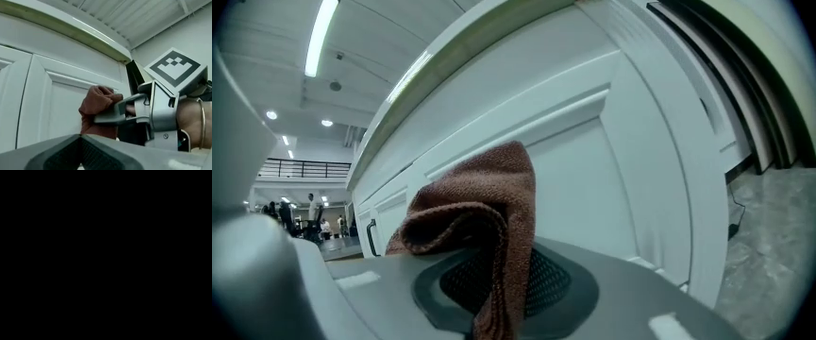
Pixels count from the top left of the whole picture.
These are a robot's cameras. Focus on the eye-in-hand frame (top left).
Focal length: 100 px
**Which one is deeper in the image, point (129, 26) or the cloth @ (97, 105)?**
Point (129, 26)

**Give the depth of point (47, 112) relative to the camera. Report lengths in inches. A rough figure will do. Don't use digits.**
Six inches

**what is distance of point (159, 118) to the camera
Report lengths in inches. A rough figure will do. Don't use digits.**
Four inches

